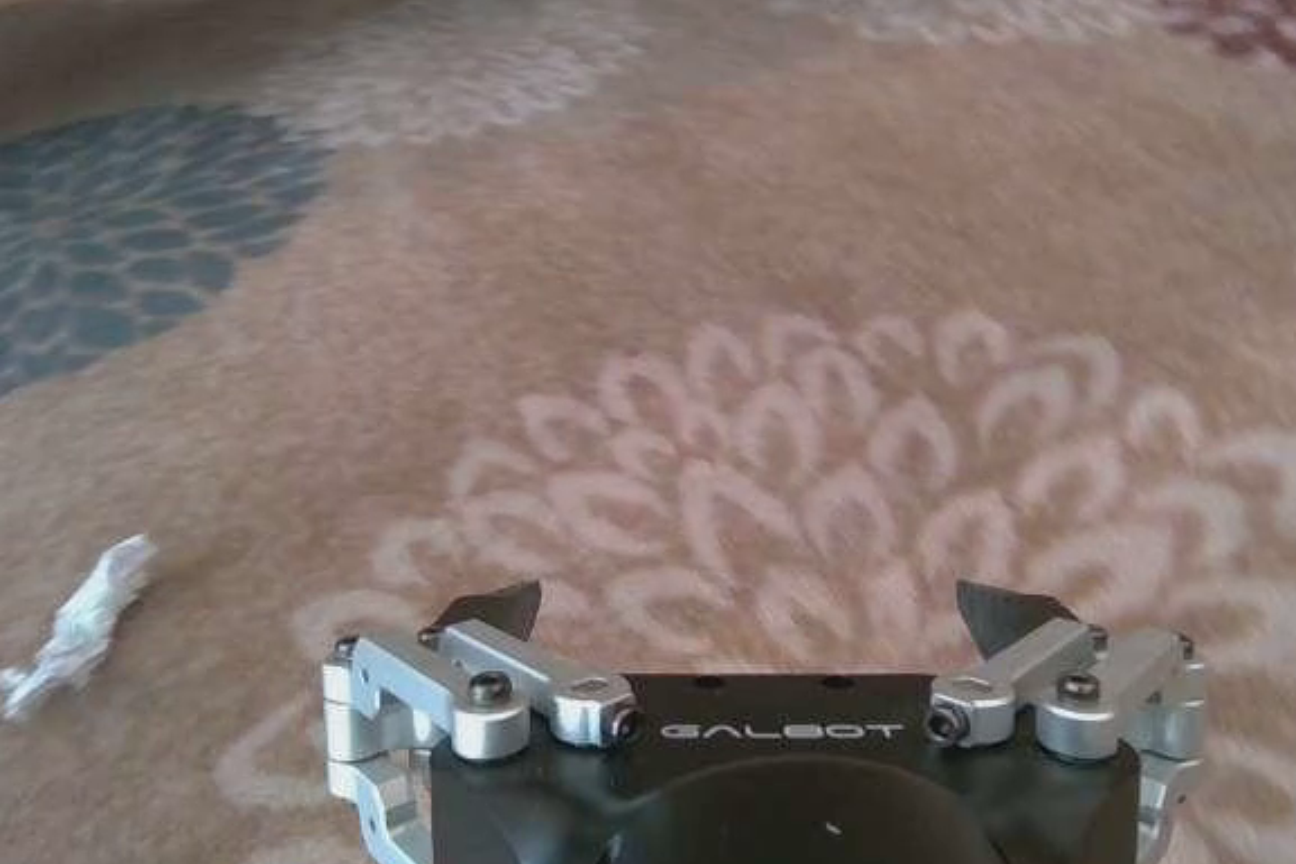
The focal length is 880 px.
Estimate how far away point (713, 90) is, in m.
0.658
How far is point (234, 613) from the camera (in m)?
0.358
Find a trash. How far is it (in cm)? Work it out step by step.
Position in the image: (79, 622)
Edges: (57, 611), (105, 652)
Size in pixels = √((105 - 57)² + (652 - 611)²) = 63 px
Actual size ≈ 2.5 cm
Distance = focal length × actual size / size in pixels = 880 × 2.5 / 63 = 34.9 cm
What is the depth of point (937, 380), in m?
0.419
